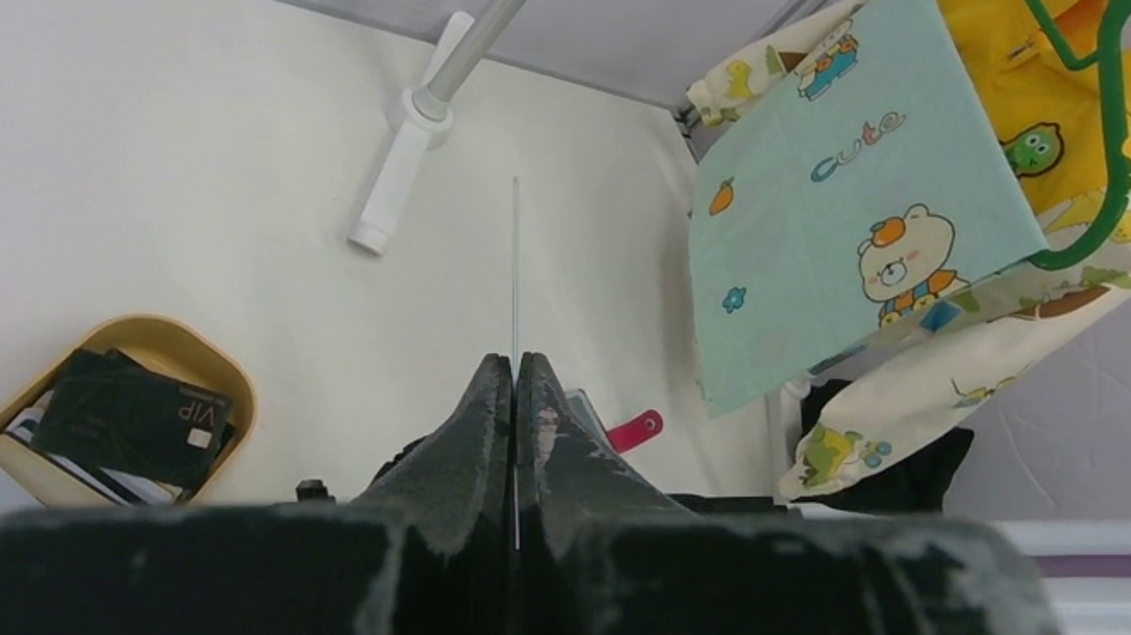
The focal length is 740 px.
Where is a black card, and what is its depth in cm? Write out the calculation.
Position in the image: (134, 422)
Edges: (119, 469), (150, 371)
Span in the image = √((150 − 119)² + (469 − 371)²) = 103 px
Real span ≈ 5.1 cm
Depth = focal length × real span ÷ span in the image = 740 × 5.1 ÷ 103 = 36.6 cm
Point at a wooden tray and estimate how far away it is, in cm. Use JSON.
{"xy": [154, 340], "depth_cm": 41.8}
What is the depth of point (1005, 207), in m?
0.48
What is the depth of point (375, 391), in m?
0.52
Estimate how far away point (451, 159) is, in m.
0.70
